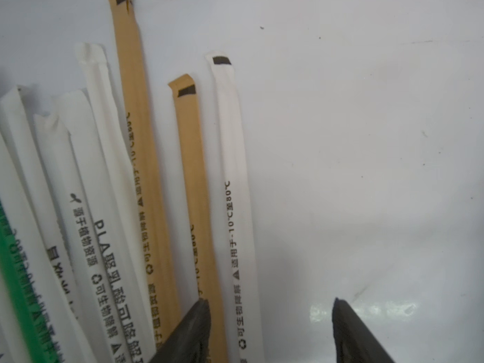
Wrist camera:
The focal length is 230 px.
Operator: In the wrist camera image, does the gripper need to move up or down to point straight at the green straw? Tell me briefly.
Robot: Going by the hand-eye camera, the hand must shift toward the green straw up.
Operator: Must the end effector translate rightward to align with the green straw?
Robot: no
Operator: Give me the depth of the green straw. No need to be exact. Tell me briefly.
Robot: The depth of the green straw is 10 cm.
